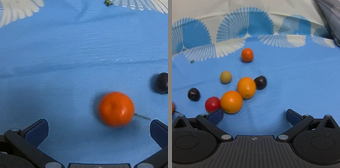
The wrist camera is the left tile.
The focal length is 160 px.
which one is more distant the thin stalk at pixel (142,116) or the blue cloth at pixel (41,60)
The blue cloth is the more distant one.
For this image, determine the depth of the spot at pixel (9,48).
21.7cm.
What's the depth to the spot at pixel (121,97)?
I'd estimate 15.4cm.
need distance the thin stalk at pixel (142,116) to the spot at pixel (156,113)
~1.9cm
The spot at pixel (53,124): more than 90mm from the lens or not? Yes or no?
yes
